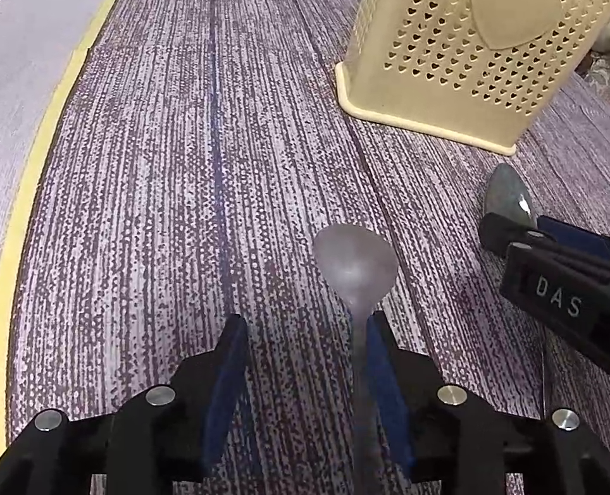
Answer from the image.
Q: How much farther than the surface at (40, 128) is the surface at (297, 38) from the camera? Report lengths in metres.
A: roughly 0.10 metres
Q: Report the point-to-point distance between the surface at (445, 176) and the surface at (297, 38). Report lengths in metres.
A: roughly 0.15 metres
Q: Along the viewing direction, how far away is the surface at (333, 21)? Report lengths in metres.
A: roughly 0.30 metres
Q: What's the camera's distance to the surface at (425, 395)? Report lengths in metres.
A: roughly 0.08 metres
Q: When you look at this photo, can you tell me which of the two, the surface at (40, 169) or the surface at (100, 299), is positioned farther away from the camera that took it?
A: the surface at (40, 169)
Q: Find the distance between the surface at (445, 176) and the camera. Report lengths in metres.
A: roughly 0.21 metres
